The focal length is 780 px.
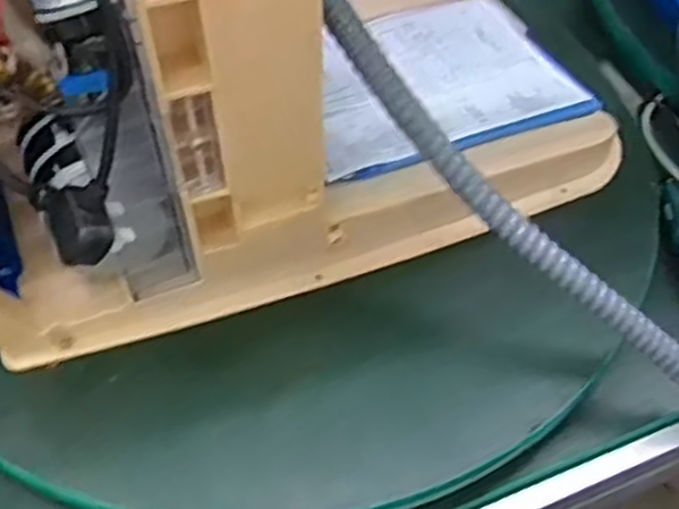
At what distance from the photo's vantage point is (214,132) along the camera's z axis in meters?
0.523

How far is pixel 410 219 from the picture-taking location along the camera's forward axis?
656 mm

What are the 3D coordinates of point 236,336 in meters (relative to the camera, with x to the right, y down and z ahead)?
(-0.084, 0.067, 0.643)

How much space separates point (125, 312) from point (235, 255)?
9.6 centimetres

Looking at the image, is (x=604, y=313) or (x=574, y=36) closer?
(x=604, y=313)

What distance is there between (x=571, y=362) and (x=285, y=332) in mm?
243

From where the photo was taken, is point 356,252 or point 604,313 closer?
point 604,313

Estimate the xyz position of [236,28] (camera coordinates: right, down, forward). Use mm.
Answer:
(-59, -131, 463)

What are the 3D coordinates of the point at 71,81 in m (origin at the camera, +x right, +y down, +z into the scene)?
(-0.163, -0.105, 0.489)

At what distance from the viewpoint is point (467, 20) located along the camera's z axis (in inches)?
33.87

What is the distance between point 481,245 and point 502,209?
0.341 ft

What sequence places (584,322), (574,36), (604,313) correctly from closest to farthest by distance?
(604,313) < (584,322) < (574,36)

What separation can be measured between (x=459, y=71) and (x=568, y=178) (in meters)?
0.158

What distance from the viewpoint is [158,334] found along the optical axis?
62.4cm

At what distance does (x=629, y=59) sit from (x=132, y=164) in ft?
1.931

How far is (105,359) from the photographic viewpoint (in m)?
0.619

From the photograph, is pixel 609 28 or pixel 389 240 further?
pixel 609 28

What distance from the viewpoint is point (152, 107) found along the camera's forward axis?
499mm

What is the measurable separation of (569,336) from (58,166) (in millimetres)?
422

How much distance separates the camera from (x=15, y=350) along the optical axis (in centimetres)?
60.9

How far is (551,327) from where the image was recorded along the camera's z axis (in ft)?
2.150

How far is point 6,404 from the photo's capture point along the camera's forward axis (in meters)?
0.605

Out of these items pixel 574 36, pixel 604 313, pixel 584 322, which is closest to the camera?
pixel 604 313
